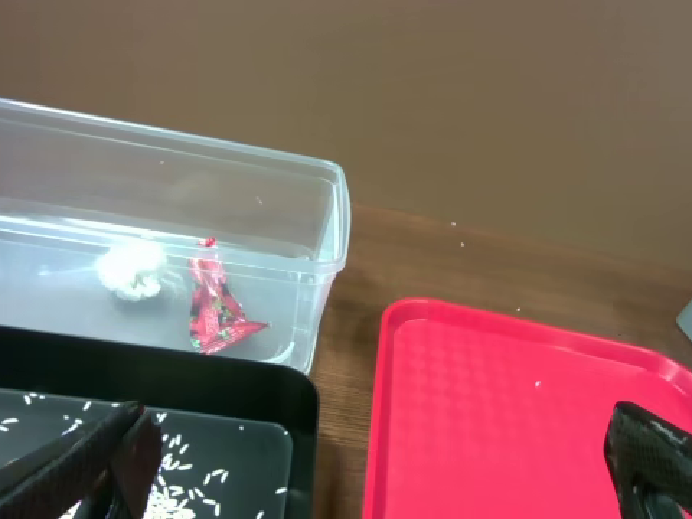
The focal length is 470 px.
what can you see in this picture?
a clear plastic container with a red wrapped item and a white fluffy clump in it, next to a black tray with scattered white grains and an empty-looking red tray, with dark gripper parts at the bottom edges.
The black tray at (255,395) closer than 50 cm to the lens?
Yep
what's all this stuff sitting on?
it's on a brown wood-grain surface.
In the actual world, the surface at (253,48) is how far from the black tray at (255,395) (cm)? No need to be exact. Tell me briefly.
About 41 cm, straight-line.
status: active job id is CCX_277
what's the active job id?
the active job id is CCX_277.
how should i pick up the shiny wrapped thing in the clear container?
gently, by its twisted end
